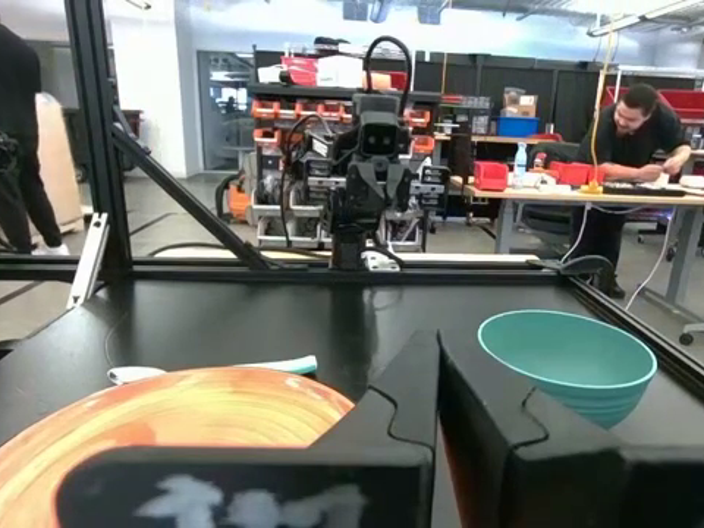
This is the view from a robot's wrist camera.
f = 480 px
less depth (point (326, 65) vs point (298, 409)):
point (298, 409)
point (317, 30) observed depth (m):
4.5
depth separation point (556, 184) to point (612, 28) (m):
1.7
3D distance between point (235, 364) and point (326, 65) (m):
1.9
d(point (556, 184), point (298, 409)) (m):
2.1
